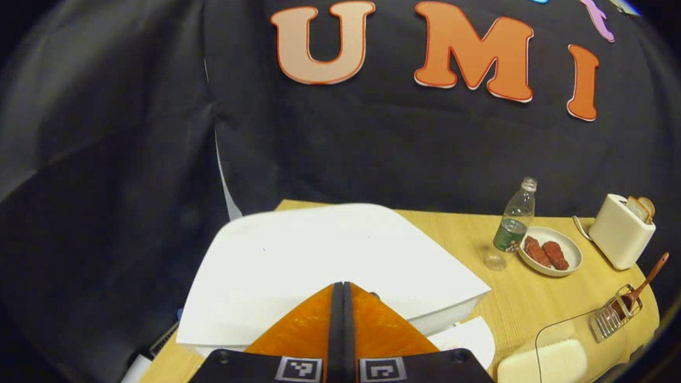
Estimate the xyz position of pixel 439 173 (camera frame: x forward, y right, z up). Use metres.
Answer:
(0.709, 0.305, 0.064)

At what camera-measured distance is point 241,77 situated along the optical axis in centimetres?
72.1

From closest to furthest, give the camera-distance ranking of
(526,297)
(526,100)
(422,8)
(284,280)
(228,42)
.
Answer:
(284,280) < (526,297) < (422,8) < (526,100) < (228,42)

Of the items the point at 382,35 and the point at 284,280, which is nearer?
the point at 284,280

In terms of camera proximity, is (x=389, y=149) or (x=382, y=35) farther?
(x=389, y=149)

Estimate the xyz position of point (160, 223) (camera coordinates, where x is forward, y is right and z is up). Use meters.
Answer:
(0.610, -0.560, -0.117)

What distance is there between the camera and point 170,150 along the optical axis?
636 millimetres

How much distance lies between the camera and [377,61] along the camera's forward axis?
23.21 inches

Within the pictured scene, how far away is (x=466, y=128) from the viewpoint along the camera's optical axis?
61.7 cm

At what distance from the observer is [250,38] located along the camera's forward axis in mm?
647

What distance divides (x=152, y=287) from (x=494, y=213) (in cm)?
115.7

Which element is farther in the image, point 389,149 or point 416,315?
point 389,149

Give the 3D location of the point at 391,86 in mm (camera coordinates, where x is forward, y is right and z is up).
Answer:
(619, 142, 331)

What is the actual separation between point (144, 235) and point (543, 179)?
4.138 ft

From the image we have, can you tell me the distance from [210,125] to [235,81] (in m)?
0.209

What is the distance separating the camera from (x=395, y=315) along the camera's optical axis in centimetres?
10.7

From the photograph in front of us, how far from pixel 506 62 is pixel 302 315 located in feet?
2.541

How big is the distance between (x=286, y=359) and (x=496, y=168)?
780 mm

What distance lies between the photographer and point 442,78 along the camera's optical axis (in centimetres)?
56.6

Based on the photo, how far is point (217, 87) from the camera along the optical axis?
2.408ft

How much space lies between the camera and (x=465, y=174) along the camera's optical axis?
68.8 centimetres

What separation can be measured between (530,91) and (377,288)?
740 mm

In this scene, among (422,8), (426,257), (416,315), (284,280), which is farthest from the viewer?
(422,8)
